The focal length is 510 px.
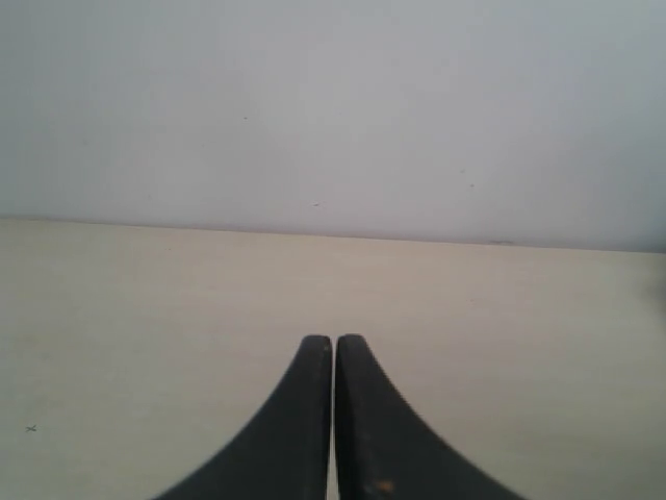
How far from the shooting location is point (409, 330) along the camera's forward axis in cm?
53.1

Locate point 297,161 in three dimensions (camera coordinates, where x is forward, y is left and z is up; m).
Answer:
(0.699, 0.046, 0.093)

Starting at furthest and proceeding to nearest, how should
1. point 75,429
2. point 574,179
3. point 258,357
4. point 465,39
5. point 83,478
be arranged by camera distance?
point 574,179 > point 465,39 > point 258,357 > point 75,429 > point 83,478

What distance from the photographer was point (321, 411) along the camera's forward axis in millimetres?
84

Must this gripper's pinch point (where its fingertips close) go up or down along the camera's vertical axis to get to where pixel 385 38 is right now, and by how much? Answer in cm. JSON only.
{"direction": "up", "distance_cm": 26.0}

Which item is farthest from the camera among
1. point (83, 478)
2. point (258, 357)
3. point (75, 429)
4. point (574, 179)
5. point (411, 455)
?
point (574, 179)

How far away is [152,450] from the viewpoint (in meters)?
0.40

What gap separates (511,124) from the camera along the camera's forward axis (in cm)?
63.9

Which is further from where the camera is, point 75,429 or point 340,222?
point 340,222

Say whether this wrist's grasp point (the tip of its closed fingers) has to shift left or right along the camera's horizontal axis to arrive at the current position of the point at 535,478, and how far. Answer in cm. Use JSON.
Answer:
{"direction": "right", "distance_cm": 14.6}

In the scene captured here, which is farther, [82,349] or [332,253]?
[332,253]

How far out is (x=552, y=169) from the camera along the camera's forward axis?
0.66 metres

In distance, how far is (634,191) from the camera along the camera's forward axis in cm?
66.3

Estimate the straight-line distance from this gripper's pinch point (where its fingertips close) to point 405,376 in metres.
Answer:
0.37

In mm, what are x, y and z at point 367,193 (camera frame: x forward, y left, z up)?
(708, -51, 51)

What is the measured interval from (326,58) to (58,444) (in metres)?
0.48

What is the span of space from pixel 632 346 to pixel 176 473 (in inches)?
17.10

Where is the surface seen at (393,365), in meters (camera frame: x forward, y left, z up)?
(0.483, -0.059, -0.127)

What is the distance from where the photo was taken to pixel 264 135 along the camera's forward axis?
2.251ft

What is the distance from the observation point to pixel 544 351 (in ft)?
1.65

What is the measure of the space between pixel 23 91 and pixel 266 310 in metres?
0.46

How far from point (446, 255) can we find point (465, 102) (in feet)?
0.65

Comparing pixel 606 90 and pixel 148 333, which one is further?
pixel 606 90

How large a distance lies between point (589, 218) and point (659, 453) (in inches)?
14.23

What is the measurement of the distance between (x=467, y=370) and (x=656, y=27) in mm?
431

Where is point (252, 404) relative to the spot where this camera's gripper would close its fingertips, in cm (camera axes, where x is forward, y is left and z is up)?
(32.0, 6.9, -11.5)

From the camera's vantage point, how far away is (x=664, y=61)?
58.4 centimetres
